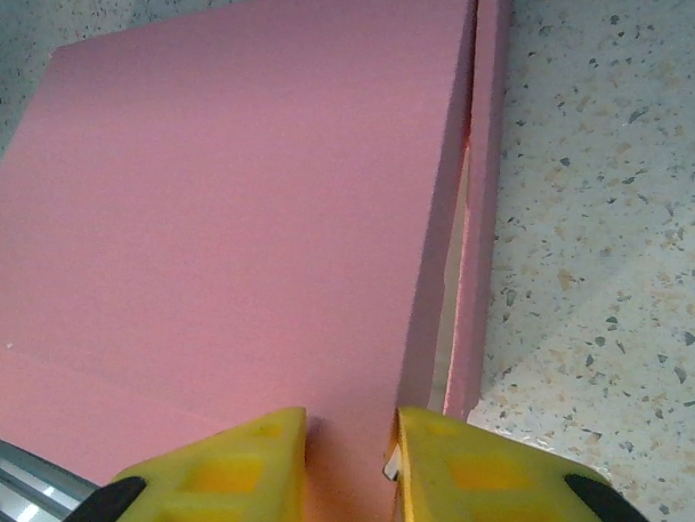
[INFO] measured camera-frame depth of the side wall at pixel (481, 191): 0.115 m
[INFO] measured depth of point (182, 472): 0.065 m
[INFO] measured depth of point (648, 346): 0.123 m
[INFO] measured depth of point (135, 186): 0.144 m
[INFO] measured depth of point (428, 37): 0.113 m
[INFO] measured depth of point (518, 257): 0.139 m
